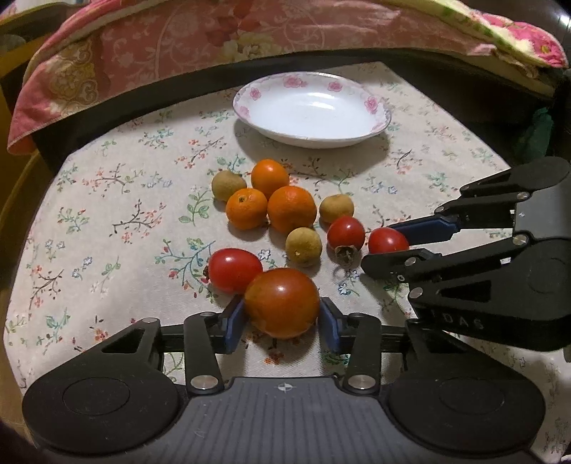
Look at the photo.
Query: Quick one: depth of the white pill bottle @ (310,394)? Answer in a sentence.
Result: I don't see a white pill bottle.
Query: Is the separation between the spot at pixel (132,265) and the camera under 400 millimeters? Return a boolean.
Result: true
Query: How far away does the large tomato @ (282,303) sit from the point where this was shot? Answer in a sentence.
Result: Measured from the camera, the large tomato @ (282,303) is 132 millimeters away.
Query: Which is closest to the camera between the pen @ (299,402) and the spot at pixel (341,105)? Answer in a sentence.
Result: This image doesn't seem to have a pen in it.
